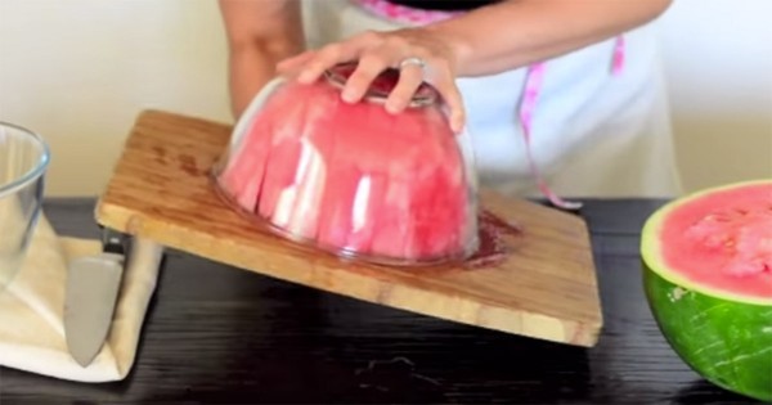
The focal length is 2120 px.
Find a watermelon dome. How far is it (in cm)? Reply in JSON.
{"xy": [353, 172], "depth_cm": 170.3}
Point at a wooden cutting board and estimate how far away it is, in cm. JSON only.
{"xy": [466, 292], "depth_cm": 170.2}
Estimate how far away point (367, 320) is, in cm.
180.3
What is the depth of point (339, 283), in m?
1.69
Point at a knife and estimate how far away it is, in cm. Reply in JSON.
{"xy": [93, 296], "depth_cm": 176.8}
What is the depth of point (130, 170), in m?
1.78
